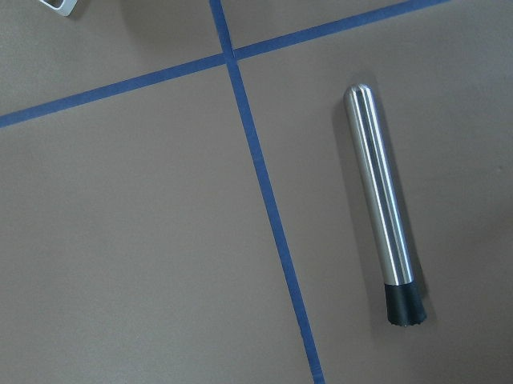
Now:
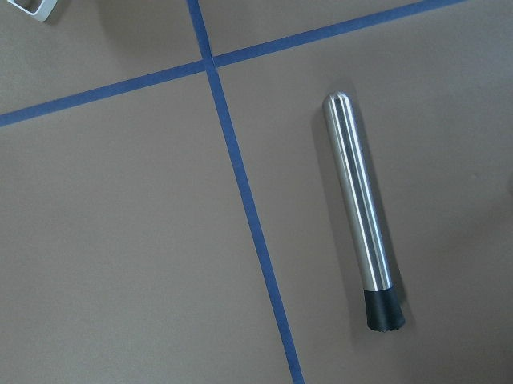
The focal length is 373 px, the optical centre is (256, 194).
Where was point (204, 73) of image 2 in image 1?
[225, 66]
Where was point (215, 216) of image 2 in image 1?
[234, 209]
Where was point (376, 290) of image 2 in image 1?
[397, 284]
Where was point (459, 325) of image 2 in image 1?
[482, 320]
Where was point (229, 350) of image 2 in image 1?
[248, 342]
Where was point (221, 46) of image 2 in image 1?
[241, 39]
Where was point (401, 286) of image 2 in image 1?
[422, 280]
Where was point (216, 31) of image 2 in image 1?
[236, 24]
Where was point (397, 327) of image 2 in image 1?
[419, 322]
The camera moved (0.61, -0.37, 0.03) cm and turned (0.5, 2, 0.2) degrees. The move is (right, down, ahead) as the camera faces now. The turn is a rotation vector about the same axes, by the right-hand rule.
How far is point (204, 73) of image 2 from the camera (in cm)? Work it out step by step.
Match in image 1: (225, 66)
Lens distortion: small
With the camera's turn undone = (225, 66) rotated by (-0.5, -2, -0.2) degrees = (212, 69)
Parallax in x = 212 - 204 = 8 px, too small to triangulate
Estimated depth ≈ 32.8 cm
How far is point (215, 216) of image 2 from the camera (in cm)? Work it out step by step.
Match in image 1: (234, 209)
Lens distortion: small
With the camera's turn undone = (234, 209) rotated by (-0.5, -2, -0.2) degrees = (221, 212)
Parallax in x = 221 - 215 = 6 px, too small to triangulate
Estimated depth ≈ 33.5 cm
